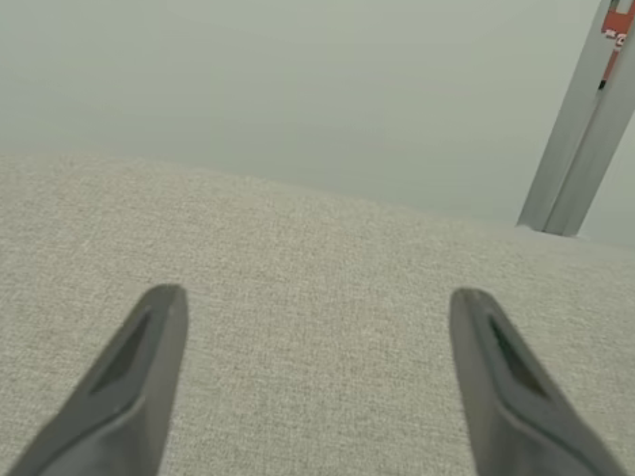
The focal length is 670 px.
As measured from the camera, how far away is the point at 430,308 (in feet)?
1.15

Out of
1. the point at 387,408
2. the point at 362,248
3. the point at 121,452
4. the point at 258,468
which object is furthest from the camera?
the point at 362,248

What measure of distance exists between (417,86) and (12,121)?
1.562 feet

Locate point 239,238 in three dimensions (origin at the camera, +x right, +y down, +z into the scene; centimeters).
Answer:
(-4.5, 0.0, 38.7)

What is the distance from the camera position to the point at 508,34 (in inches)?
27.57

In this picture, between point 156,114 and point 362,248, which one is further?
point 156,114

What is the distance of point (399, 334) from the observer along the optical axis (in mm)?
326

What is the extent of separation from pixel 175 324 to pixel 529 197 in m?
0.74

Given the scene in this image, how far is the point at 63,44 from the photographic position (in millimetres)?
741

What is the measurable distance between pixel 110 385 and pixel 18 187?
371 mm

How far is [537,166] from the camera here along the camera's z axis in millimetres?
763

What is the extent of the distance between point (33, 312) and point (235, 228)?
133mm

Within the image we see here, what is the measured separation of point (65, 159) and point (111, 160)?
3.2 centimetres

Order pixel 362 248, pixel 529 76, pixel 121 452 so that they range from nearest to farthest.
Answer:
pixel 121 452, pixel 362 248, pixel 529 76

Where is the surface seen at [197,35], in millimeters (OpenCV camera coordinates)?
(-130, -219, 725)

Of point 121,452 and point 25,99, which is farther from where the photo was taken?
point 25,99

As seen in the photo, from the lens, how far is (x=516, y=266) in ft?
1.36

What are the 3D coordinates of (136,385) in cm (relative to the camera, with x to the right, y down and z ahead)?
(-2.3, 1.9, 8.2)

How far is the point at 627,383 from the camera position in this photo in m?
0.32

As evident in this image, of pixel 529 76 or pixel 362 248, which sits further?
pixel 529 76

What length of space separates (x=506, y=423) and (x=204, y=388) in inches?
8.25

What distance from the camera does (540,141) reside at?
0.75 meters

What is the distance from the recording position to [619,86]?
2.352 ft
